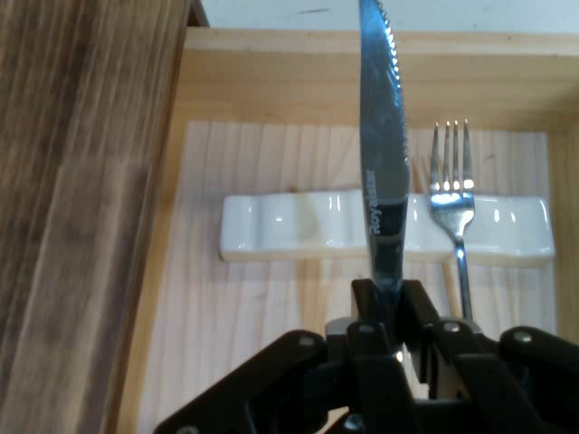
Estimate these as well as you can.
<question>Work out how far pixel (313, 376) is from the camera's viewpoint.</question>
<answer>about 12.8 cm</answer>
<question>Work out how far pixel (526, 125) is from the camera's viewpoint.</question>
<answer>about 39.0 cm</answer>
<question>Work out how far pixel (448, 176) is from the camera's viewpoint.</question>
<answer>about 36.8 cm</answer>
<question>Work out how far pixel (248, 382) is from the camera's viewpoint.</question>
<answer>about 11.6 cm</answer>
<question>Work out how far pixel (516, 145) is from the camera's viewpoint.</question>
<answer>about 39.4 cm</answer>
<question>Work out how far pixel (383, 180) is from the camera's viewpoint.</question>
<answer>about 15.3 cm</answer>
